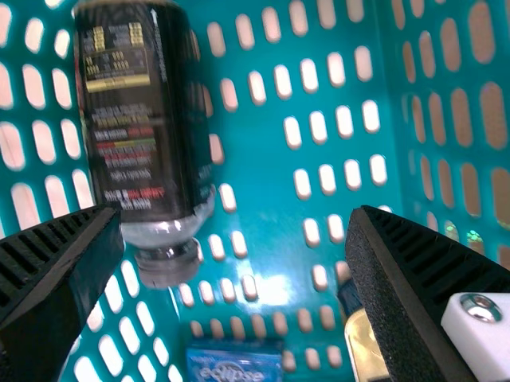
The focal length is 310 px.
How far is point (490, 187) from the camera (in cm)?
13.2
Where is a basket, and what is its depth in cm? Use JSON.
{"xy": [346, 103], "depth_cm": 21.1}
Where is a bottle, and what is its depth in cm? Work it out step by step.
Pixel: (140, 95)
Endpoints: (86, 149), (207, 133)
Size in the image = √((207 - 86)² + (149 - 133)²) = 122 px
Actual size ≈ 6.8 cm
Depth = focal length · actual size / size in the image = 310 · 6.8 / 122 = 17.3 cm
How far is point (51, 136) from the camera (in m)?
0.174
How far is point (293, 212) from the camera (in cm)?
23.0
